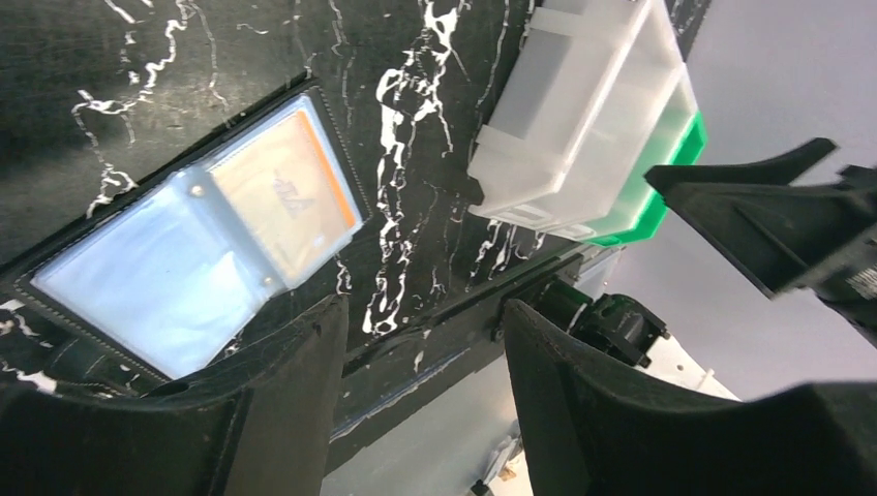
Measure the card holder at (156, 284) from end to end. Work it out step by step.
True span ≈ 14.8 cm
Edges: (82, 334), (345, 164)
Span in the image = √((345 - 82)² + (334 - 164)²) = 313 px
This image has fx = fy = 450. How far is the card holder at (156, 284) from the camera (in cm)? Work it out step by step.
Distance = focal length × true span / span in the image = 450 × 14.8 / 313 = 21.3 cm
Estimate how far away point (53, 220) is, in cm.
17.3
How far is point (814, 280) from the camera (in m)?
0.25
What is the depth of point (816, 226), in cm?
23.4
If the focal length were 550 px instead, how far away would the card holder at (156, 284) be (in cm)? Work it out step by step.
Distance = focal length × true span / span in the image = 550 × 14.8 / 313 = 26.0 cm
